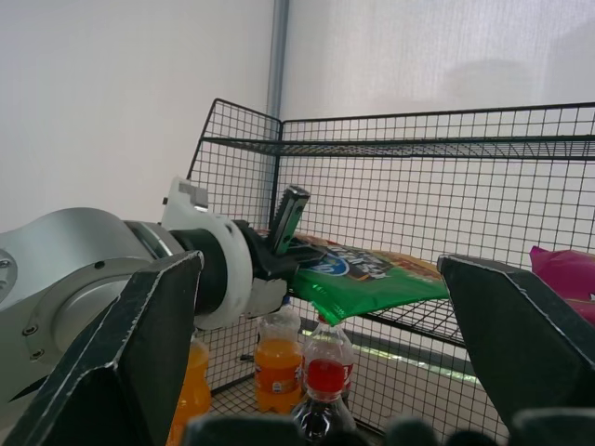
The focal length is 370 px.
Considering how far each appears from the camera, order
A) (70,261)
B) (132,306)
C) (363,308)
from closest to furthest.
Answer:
(132,306) < (70,261) < (363,308)

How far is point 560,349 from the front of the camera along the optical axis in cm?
6.2

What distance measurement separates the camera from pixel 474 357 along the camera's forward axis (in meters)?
0.086

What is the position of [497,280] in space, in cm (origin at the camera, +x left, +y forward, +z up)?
(-4.4, 7.9, -1.2)

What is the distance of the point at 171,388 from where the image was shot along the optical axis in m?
0.076

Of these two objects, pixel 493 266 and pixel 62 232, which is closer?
pixel 493 266

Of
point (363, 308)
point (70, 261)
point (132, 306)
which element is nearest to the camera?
point (132, 306)

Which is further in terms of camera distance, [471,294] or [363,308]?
[363,308]

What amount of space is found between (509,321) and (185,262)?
2.95 inches

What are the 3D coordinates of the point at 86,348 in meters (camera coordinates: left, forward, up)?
(0.035, 0.061, -0.021)

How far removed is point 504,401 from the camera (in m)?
0.075

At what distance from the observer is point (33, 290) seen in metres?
0.137

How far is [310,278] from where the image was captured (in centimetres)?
25.1

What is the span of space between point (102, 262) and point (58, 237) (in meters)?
0.025

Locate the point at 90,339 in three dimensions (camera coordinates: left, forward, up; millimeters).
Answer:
(35, 62, -20)

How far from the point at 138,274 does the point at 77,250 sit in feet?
0.295

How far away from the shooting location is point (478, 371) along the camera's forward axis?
0.084m

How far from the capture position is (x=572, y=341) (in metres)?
0.060

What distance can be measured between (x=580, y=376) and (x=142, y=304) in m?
0.077

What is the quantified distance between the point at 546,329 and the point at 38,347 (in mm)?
173

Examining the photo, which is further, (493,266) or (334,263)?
(334,263)

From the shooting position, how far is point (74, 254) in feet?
0.484

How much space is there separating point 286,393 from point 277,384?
17mm
